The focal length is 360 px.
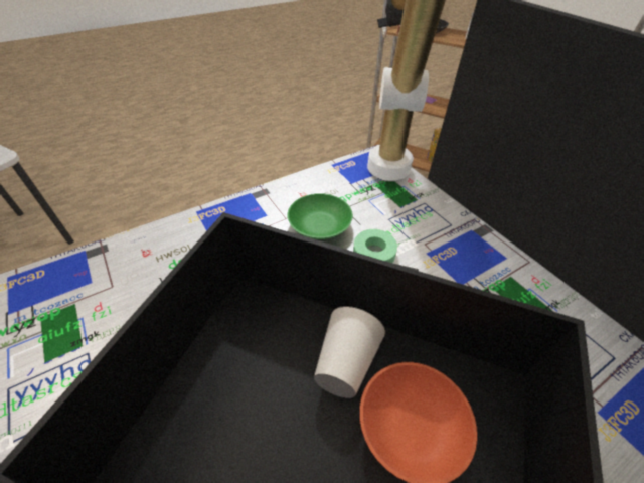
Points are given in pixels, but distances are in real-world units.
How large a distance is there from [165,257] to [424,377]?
402 millimetres

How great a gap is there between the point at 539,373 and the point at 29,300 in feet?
2.12

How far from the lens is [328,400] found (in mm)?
402

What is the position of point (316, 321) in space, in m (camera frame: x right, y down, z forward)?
(-0.007, 0.105, 0.471)

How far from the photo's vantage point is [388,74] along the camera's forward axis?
0.57 meters

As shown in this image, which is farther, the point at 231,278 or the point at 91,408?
the point at 231,278

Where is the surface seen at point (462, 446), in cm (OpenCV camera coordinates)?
(13.8, 20.2, 35.4)

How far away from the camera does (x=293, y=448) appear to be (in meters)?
0.37

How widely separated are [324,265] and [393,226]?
216 millimetres

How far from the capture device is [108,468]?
0.35 m

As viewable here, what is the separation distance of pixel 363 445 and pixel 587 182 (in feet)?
1.94

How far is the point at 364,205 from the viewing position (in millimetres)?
636

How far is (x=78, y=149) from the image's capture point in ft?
7.13

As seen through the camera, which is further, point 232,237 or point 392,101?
point 392,101

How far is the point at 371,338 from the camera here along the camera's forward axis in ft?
1.30

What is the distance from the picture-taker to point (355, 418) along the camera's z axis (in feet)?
1.28

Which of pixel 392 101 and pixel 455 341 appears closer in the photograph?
pixel 455 341
